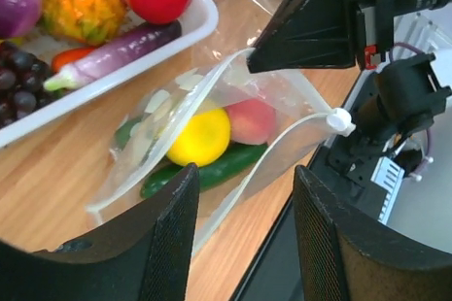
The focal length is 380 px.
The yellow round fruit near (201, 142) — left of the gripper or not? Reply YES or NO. YES
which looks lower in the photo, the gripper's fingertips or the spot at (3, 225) the spot at (3, 225)
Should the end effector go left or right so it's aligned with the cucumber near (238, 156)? left
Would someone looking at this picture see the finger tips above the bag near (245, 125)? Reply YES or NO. NO
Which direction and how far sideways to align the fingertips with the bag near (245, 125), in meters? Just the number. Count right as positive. -0.003
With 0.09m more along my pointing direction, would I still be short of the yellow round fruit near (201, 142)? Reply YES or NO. YES
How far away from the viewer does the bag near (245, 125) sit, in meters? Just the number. 0.420
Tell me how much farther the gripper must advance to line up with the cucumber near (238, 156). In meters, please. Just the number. 0.173
